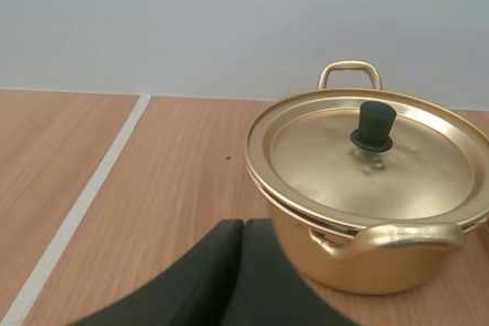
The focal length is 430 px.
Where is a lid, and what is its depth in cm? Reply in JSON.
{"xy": [358, 158], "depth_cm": 27.4}
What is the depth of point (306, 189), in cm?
25.6
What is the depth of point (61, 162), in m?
0.381
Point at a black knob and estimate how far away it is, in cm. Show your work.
Position in the image: (377, 115)
Opposite edges: (370, 151), (376, 101)
Size in the image = √((376 − 370)² + (151 − 101)²) = 50 px
Actual size ≈ 3.2 cm
Distance = focal length × actual size ÷ size in the image = 430 × 3.2 ÷ 50 = 27.5 cm
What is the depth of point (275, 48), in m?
0.465
